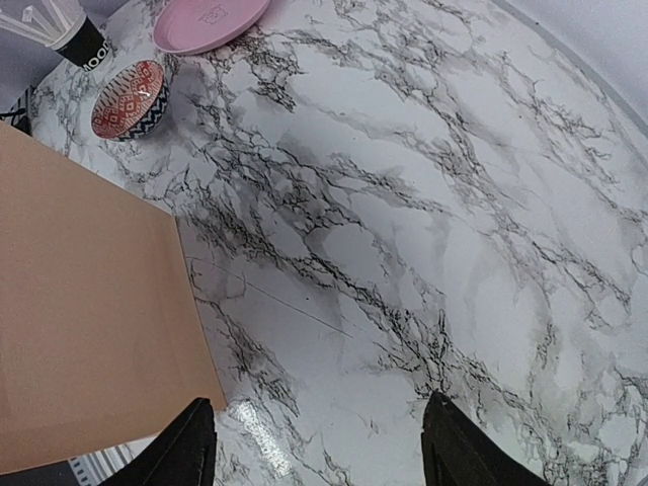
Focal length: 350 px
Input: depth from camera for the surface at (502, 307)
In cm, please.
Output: 27.0 cm.
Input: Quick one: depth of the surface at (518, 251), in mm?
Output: 278 mm.
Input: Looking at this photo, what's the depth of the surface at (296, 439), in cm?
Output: 27.9 cm.
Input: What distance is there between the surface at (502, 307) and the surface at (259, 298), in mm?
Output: 220 mm.
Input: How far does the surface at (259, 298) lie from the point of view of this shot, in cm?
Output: 31.9 cm.
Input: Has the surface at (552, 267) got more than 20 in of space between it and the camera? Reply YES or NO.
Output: NO.
